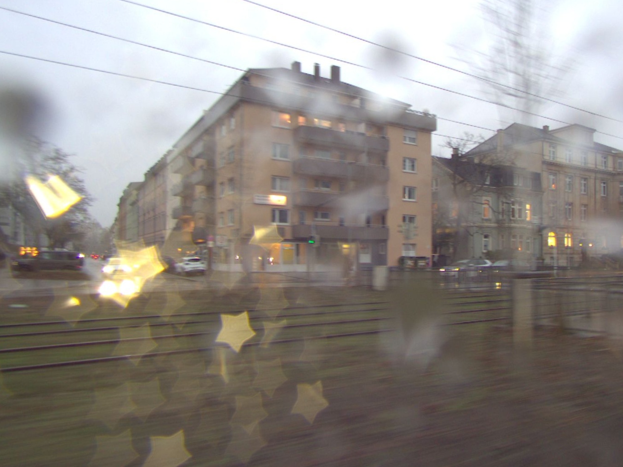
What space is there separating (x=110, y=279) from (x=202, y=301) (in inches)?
903

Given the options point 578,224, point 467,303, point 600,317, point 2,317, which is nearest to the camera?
point 600,317

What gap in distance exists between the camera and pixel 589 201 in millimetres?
61767

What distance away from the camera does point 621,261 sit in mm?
59139

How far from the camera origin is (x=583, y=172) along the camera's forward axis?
61.6 meters

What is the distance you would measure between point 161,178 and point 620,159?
69.0 meters

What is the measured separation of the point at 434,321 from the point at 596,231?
6484cm

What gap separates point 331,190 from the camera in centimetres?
4245

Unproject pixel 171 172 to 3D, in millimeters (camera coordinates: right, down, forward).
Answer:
(-19333, -8061, 64722)

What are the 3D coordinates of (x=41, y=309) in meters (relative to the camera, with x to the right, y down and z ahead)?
(-7.13, 1.95, 12.46)

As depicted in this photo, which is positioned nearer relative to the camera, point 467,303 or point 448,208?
point 467,303

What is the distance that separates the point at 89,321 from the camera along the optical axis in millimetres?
10507

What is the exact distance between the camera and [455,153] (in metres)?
45.0

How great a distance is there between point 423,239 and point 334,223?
10809mm

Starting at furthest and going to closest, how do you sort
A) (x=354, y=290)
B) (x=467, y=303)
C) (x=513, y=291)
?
(x=354, y=290)
(x=467, y=303)
(x=513, y=291)

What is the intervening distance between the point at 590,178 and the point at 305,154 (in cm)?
4559

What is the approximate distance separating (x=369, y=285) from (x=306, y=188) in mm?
21000

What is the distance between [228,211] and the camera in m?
42.2

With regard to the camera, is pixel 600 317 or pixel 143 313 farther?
pixel 143 313

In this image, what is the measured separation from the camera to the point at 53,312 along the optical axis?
11814 millimetres

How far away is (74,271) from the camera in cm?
3322

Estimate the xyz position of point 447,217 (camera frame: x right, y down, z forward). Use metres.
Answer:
(16.50, -1.88, 53.85)

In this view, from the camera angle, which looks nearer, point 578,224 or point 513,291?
point 513,291
